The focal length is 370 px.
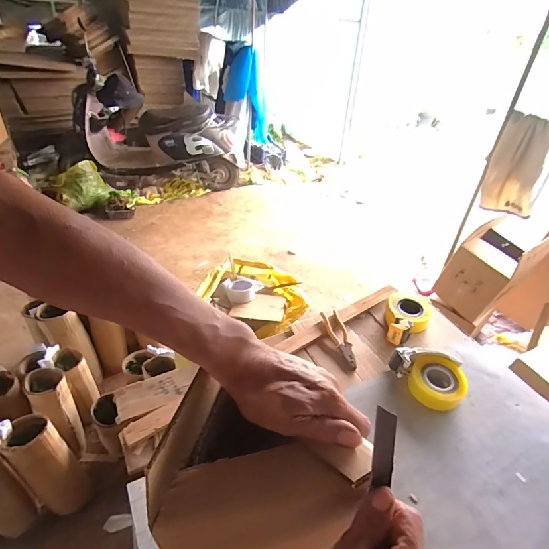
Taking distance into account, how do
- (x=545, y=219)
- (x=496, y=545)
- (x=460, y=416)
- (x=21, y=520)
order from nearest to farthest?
(x=496, y=545)
(x=460, y=416)
(x=21, y=520)
(x=545, y=219)

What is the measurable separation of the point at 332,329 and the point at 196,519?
0.771 m

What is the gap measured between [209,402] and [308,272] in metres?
2.184

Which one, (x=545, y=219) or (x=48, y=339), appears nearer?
(x=48, y=339)

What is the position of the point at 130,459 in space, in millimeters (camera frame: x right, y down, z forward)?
(-291, 375, 748)

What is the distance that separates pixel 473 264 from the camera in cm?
161.3

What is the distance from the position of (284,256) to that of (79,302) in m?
2.359

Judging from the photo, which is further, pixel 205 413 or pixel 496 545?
pixel 496 545

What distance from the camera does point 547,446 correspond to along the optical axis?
80.5 centimetres

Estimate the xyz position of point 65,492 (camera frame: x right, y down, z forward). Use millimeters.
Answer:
(-769, 800, 1360)

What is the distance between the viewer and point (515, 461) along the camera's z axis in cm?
77.9

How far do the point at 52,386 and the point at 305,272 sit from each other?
5.375 feet

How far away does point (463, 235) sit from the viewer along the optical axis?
5.488 ft

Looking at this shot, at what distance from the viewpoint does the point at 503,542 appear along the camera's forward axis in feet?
2.182

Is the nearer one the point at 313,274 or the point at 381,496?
the point at 381,496

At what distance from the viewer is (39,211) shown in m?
0.262

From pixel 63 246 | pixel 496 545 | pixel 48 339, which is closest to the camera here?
pixel 63 246

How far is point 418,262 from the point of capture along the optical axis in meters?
2.560

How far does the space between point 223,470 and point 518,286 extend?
97.10 inches

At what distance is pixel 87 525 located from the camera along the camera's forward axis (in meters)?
1.265

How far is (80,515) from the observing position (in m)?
1.305

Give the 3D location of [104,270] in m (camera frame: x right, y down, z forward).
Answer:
(-0.128, -0.003, 0.279)

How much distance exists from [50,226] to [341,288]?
217.7 centimetres
